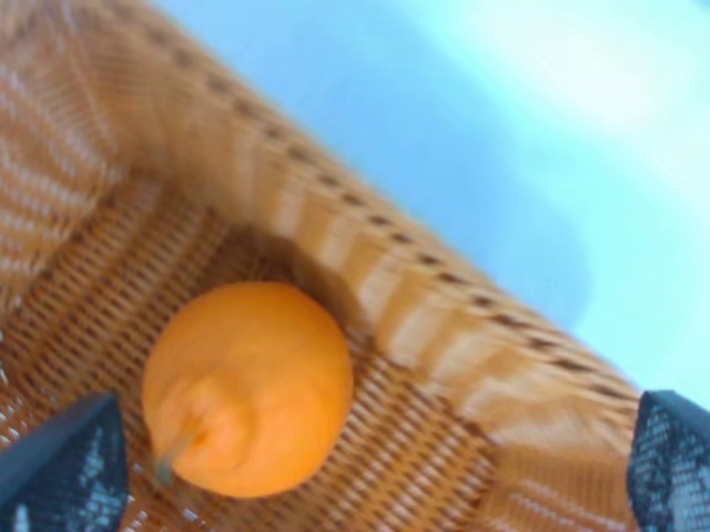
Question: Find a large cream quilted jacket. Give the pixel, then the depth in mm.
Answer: not visible

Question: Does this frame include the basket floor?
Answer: yes

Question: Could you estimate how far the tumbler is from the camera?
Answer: not visible

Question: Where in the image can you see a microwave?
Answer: not in frame

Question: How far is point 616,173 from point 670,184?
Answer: 27 mm

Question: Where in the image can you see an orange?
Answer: 250,387

